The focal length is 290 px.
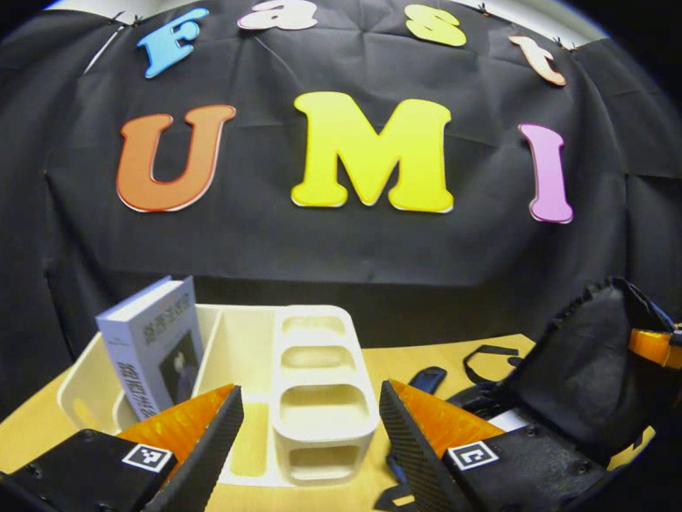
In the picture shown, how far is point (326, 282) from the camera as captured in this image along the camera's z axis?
54.4cm

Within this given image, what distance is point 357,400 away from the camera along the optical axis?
0.783 ft

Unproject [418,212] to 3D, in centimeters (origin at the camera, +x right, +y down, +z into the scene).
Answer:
(16.2, -10.5, 55.8)

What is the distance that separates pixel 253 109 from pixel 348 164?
25.3 centimetres

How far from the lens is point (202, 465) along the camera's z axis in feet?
0.197

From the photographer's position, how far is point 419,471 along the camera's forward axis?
2.60 inches

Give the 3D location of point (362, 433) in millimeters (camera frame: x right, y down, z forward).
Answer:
(23, 170, 190)

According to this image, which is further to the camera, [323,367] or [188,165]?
[188,165]

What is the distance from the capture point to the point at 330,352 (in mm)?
305

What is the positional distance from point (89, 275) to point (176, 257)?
29.2 centimetres

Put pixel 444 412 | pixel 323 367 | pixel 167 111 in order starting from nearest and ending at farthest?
pixel 444 412, pixel 323 367, pixel 167 111

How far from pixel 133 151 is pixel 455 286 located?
31.80 inches

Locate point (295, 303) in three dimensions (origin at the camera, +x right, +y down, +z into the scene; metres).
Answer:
(-0.091, 0.108, 0.544)

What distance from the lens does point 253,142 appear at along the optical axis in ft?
1.673

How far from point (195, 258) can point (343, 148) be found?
400 mm

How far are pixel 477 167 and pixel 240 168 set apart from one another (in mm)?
512

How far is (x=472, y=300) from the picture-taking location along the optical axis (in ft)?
1.887

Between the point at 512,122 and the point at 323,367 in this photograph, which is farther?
the point at 512,122

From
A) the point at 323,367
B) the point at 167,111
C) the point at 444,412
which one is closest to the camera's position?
the point at 444,412

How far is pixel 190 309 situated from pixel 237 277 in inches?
8.80

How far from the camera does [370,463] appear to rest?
0.265 metres

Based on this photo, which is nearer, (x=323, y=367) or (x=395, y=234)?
(x=323, y=367)

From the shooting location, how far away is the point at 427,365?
1.703 ft
